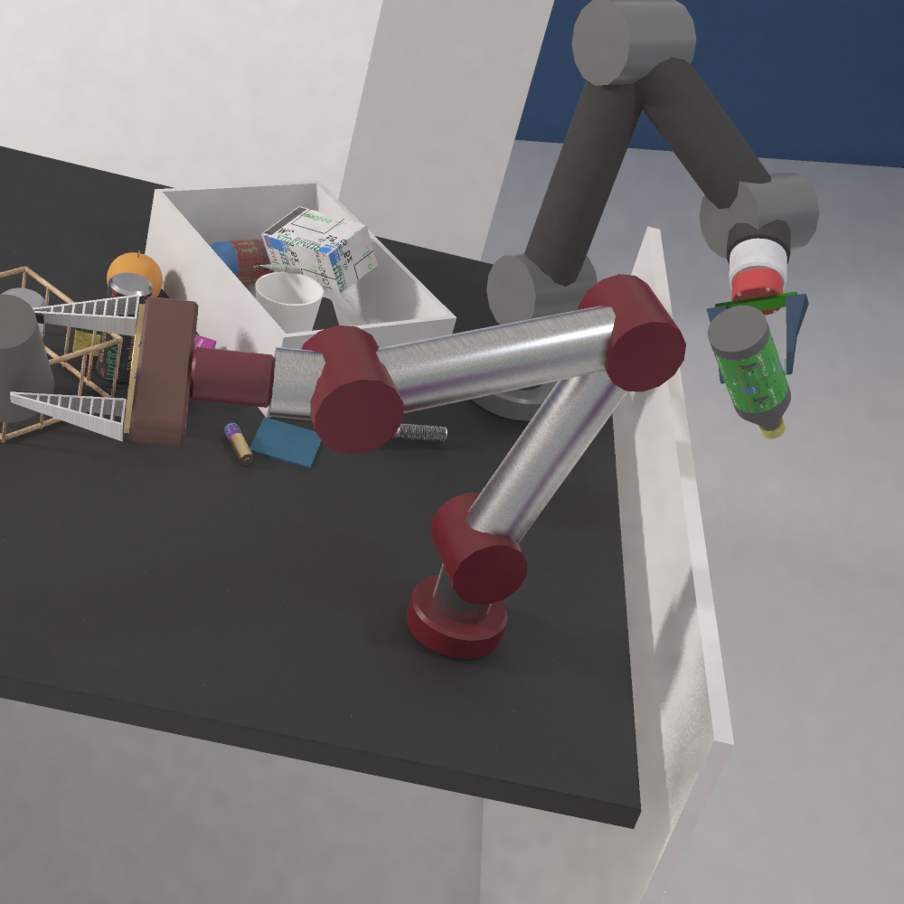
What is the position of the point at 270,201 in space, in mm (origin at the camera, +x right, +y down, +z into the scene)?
(-260, -360, 2343)

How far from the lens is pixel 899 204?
564.5cm

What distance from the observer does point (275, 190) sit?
7.664 ft

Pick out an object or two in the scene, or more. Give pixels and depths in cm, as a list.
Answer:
- bottle [751, 367]: 181.1 cm
- battery [239, 444]: 196.9 cm

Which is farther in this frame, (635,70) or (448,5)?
(448,5)

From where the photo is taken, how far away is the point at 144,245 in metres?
2.35

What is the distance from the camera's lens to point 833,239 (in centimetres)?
525.3

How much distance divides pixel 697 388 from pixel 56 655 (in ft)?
9.26

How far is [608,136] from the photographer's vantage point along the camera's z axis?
78.00 inches

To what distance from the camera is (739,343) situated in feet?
5.89

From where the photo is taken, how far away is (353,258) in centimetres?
215.9

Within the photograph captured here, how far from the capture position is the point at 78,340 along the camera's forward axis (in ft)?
6.77

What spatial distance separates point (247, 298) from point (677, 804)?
0.84m

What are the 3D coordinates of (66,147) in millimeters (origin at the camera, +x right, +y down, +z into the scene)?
(-804, -635, 3406)

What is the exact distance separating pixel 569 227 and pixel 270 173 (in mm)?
1489

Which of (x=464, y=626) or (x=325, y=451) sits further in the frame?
(x=325, y=451)

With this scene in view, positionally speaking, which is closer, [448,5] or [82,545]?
[82,545]

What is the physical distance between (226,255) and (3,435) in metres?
0.50
